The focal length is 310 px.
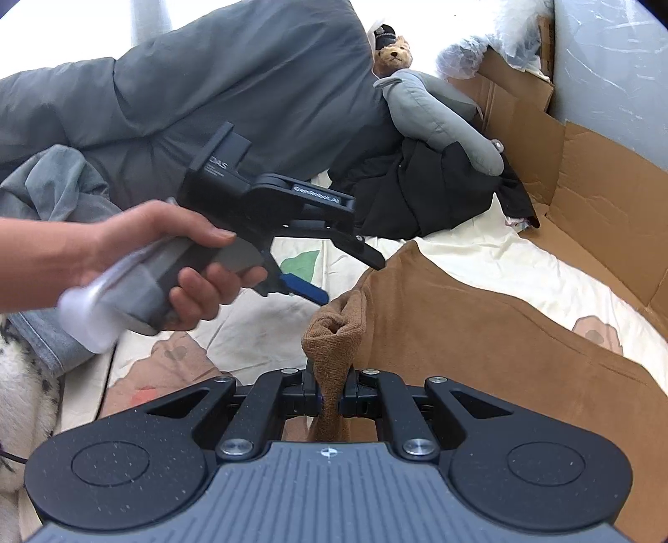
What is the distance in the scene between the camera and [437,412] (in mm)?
78

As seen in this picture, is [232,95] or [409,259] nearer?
[409,259]

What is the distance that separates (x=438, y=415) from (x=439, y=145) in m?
0.515

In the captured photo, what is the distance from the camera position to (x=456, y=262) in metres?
0.418

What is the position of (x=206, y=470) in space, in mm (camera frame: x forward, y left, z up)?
(48, 24, -36)

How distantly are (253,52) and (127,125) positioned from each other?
27.0cm

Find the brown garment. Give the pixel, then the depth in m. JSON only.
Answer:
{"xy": [479, 326], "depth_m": 0.320}

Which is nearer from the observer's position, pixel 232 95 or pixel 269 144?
pixel 232 95

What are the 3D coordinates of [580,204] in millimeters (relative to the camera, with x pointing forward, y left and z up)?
(464, -499, 161)

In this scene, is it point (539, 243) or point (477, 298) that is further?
point (539, 243)

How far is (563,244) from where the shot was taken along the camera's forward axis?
1.617 feet

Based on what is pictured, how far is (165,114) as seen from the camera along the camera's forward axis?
44.4cm

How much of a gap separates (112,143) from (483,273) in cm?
69.4

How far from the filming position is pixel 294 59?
459mm

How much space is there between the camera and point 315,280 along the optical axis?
0.398 metres

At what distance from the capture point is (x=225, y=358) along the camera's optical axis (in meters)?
0.317

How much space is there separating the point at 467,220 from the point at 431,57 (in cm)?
47.3

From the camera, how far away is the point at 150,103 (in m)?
0.426
